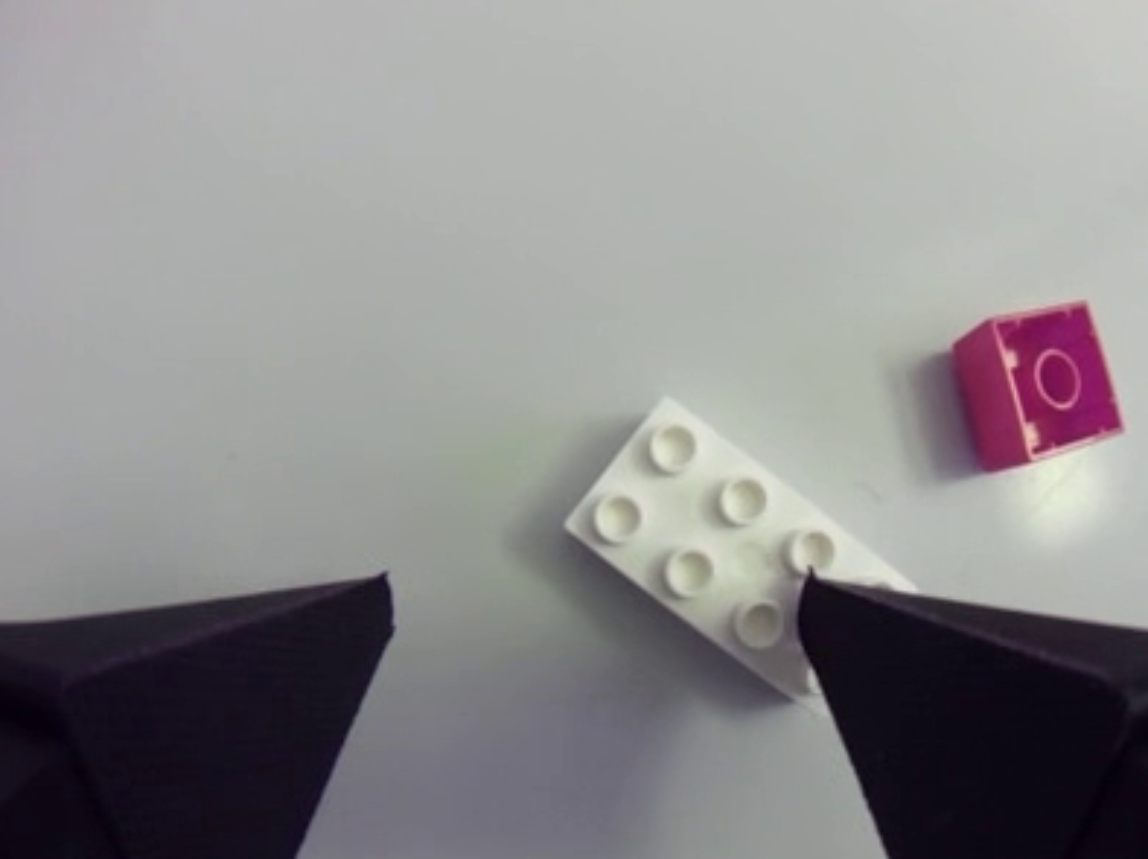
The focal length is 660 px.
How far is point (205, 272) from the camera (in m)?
0.155
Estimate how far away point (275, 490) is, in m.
0.143
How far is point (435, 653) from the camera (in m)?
0.135
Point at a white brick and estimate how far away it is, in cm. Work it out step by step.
Position in the image: (706, 516)
Edge pixels: (688, 625), (789, 490)
Size in the image = √((789 − 688)² + (625 − 490)²) = 169 px
Actual size ≈ 3.1 cm
Depth = focal length × actual size / size in the image = 660 × 3.1 / 169 = 12.1 cm
